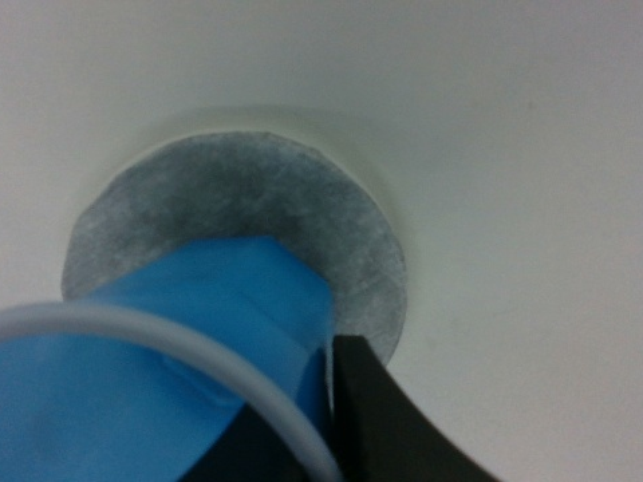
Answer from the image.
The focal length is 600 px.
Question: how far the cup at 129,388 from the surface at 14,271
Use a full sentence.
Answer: The direct distance between the cup at 129,388 and the surface at 14,271 works out to 1.7in.

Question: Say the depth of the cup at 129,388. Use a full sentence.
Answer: The cup at 129,388 sits 6.0in from the camera.

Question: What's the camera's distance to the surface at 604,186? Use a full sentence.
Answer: Looking through the camera, the surface at 604,186 is about 5.8in away.

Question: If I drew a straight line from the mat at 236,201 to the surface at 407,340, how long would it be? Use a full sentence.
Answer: The mat at 236,201 and the surface at 407,340 sit about 2.3in from each other.

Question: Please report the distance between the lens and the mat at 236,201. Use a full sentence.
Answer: Measured from the camera, the mat at 236,201 is 5.7in away.

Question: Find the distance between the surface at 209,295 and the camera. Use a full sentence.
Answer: In this image, the depth of the surface at 209,295 is roughly 5.5in.

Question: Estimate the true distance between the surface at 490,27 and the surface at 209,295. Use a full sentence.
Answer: The distance separating the surface at 490,27 and the surface at 209,295 is roughly 3.4in.

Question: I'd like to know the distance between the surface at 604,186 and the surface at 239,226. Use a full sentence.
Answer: The Euclidean distance from the surface at 604,186 to the surface at 239,226 measures 3.5in.

